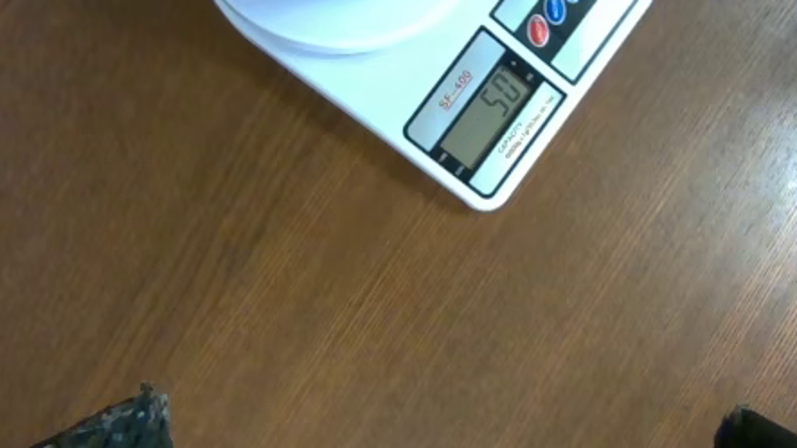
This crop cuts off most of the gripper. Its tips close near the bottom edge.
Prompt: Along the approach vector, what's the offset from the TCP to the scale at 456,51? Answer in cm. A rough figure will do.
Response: approx. 23 cm

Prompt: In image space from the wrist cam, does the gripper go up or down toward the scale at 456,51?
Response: up

